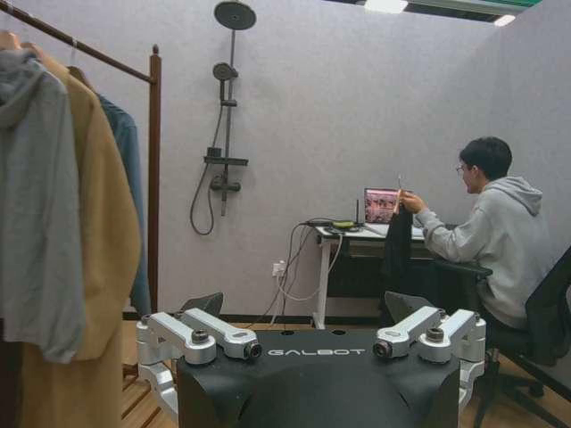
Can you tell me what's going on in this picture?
A robot faces a room with clothes on a rack, a shower fixture on the wall, and a person in a hoodie sitting at a desk with a laptop while holding up a dark cloth item.
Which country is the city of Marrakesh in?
Marrakesh is in Morocco.
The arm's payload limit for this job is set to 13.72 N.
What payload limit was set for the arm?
13.72 N
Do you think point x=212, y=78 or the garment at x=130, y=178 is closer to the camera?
the garment at x=130, y=178
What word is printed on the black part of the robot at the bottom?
GALBOT
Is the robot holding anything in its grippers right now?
No, nothing that can be seen
